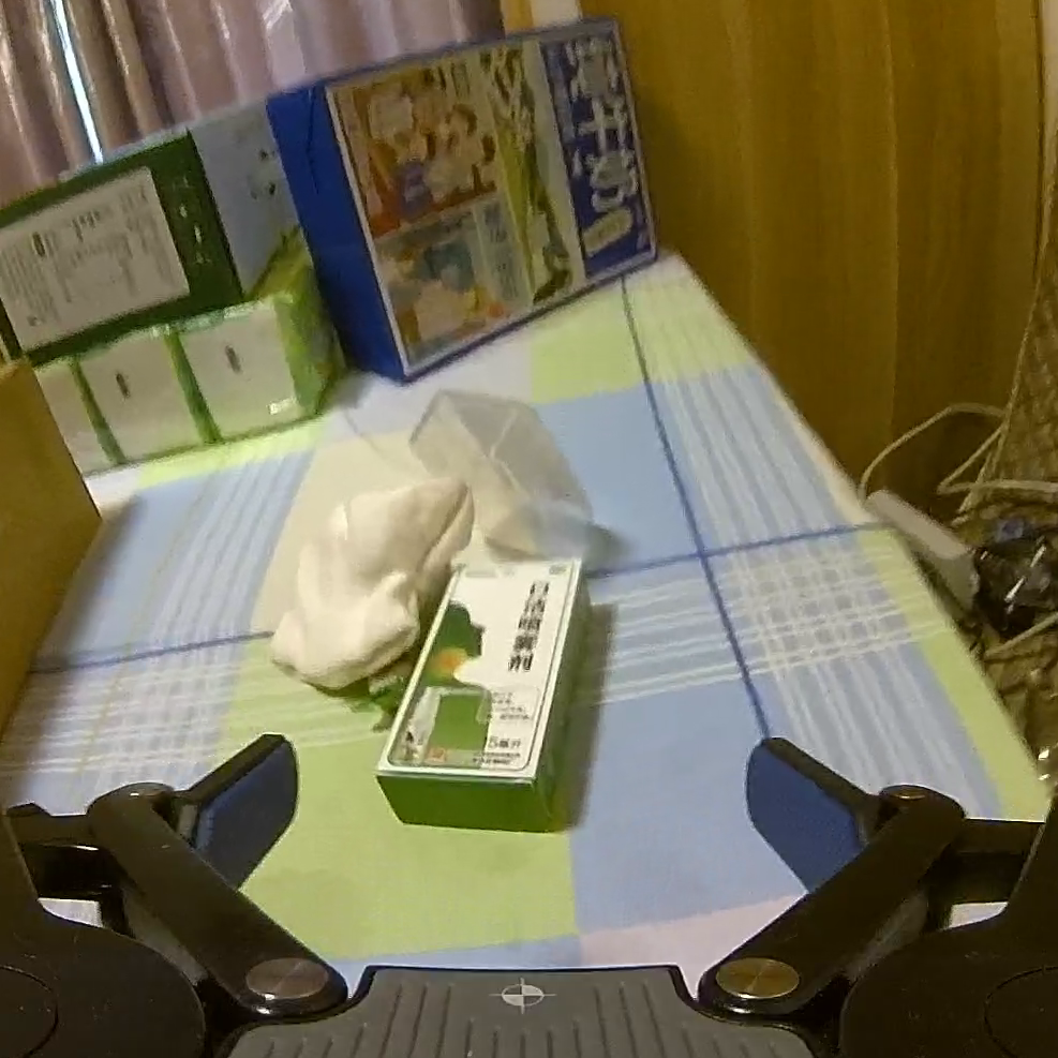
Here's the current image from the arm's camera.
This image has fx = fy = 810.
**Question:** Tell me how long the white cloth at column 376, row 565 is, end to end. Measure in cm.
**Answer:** 9.7 cm

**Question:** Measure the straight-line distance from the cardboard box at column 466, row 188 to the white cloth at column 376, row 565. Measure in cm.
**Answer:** 33.9 cm

